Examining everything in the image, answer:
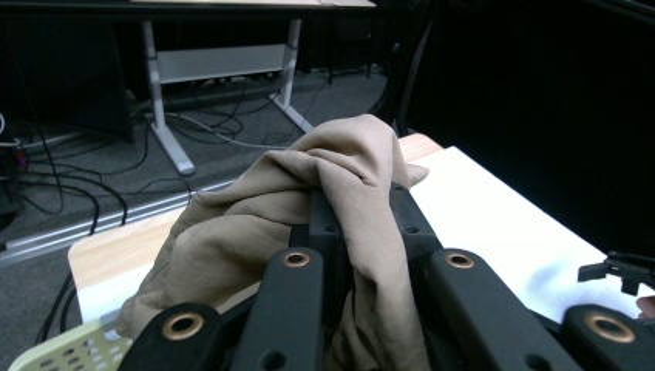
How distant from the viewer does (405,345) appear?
0.229 ft

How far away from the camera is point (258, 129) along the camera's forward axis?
1.929 metres

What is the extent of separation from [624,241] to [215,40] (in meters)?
2.074

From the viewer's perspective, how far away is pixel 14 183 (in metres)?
1.173

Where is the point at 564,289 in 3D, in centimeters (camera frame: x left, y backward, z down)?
(-41.3, -58.0, 18.1)

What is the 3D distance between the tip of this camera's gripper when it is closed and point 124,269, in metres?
0.460

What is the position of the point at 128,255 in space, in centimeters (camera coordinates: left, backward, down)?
(28.2, -47.2, 9.9)

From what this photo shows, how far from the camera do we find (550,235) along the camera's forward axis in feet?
2.225

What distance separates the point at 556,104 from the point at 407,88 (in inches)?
25.41

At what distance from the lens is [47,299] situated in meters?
1.028

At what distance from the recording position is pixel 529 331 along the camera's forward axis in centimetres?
5.3

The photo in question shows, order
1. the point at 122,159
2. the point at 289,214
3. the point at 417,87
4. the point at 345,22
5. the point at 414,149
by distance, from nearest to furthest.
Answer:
the point at 289,214 → the point at 414,149 → the point at 122,159 → the point at 417,87 → the point at 345,22

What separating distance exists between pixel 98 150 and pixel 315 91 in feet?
4.663

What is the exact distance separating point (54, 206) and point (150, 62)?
0.702 metres

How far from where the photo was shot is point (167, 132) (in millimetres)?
1665

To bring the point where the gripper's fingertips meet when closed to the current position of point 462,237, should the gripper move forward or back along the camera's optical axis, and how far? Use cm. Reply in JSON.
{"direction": "forward", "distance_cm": 51.2}

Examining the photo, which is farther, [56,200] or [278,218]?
[56,200]

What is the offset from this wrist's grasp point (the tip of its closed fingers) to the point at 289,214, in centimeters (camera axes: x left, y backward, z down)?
(2.2, 0.0, 0.2)

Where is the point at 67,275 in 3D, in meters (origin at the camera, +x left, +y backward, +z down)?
(0.856, -1.092, 0.296)

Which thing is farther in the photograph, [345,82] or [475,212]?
[345,82]

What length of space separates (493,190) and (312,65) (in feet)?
6.946

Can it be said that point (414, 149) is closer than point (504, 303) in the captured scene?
No

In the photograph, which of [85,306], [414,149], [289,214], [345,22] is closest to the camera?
[289,214]

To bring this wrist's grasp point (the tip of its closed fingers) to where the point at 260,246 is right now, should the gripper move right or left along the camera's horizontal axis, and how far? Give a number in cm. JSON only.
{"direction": "left", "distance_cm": 3.2}

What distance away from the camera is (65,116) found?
1.403 metres

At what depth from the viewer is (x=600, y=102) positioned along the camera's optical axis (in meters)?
1.208

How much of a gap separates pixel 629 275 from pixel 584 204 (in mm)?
1081
